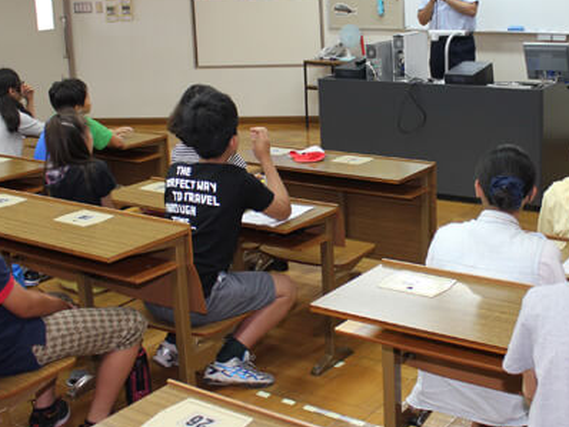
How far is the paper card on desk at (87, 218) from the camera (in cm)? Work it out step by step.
Edges: (55, 218), (111, 218)
Actual size: about 21.1 cm
Apparent size = 111 - 55 = 56 px
Focal length: about 840 px
Distance = focal length * actual size / apparent size = 840 * 21.1 / 56 = 316.5 cm
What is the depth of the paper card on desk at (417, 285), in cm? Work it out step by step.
Edges: (384, 277), (449, 289)
Actual size: about 19.1 cm
Apparent size = sqrt((449 - 384)^2 + (289 - 277)^2) = 66 px
Distance = focal length * actual size / apparent size = 840 * 19.1 / 66 = 243.1 cm
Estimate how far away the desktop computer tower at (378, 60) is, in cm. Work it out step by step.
Edges: (380, 40), (380, 80)
Actual size: about 29.4 cm
Apparent size = 80 - 40 = 40 px
Distance = focal length * actual size / apparent size = 840 * 29.4 / 40 = 617.4 cm
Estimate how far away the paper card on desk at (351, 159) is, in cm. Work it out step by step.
Edges: (333, 158), (370, 161)
Actual size: about 19.2 cm
Apparent size = sqrt((370 - 333)^2 + (161 - 158)^2) = 37 px
Distance = focal length * actual size / apparent size = 840 * 19.2 / 37 = 435.9 cm
